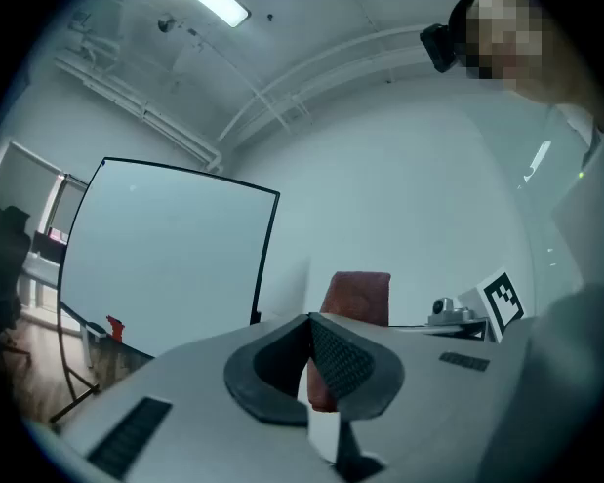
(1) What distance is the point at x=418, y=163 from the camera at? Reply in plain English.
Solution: It's roughly 736 mm from the lens.
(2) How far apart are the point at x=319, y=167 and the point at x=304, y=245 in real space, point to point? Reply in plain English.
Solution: Around 736 mm, point to point.
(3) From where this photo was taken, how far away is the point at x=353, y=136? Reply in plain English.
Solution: About 1130 mm from the camera.
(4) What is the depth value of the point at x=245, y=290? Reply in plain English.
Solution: Somewhere near 598 mm.
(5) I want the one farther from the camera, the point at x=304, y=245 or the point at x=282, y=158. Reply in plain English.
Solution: The point at x=282, y=158 sits farther back.
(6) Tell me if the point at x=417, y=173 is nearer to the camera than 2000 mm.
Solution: Yes.
